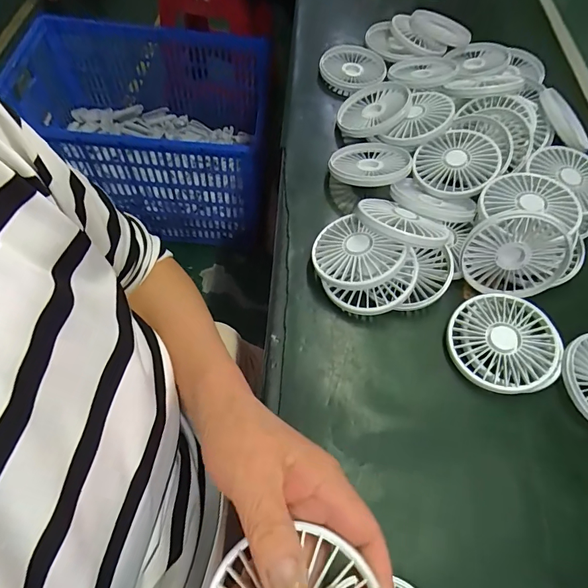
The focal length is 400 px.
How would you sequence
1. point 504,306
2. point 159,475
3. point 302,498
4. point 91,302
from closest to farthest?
point 302,498, point 91,302, point 159,475, point 504,306

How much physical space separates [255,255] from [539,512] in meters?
1.012

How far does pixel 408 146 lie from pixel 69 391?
418 mm

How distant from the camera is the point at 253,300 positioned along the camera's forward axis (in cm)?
125.0

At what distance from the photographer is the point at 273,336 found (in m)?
0.361

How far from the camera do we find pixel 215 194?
1.035 meters

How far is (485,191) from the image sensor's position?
15.88 inches

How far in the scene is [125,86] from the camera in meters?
1.161

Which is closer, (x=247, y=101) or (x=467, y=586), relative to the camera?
(x=467, y=586)

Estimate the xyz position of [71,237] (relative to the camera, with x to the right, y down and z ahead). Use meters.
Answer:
(-0.122, -0.031, 0.221)

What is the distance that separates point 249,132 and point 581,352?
45.12 inches

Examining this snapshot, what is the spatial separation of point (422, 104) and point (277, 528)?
47.3 cm

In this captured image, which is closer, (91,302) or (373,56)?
(91,302)

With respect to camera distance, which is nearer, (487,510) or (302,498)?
(302,498)

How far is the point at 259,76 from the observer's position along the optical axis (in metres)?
1.182

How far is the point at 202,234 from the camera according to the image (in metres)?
1.192

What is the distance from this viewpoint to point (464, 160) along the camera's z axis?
17.15 inches

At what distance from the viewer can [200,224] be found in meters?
1.155

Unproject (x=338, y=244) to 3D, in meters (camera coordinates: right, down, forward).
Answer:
(0.042, -0.047, 0.379)

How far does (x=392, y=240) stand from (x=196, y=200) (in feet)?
2.673

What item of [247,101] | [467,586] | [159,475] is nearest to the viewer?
[159,475]

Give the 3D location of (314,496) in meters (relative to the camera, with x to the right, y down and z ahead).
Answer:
(0.010, 0.101, 0.201)

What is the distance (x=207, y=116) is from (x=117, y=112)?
0.268 meters
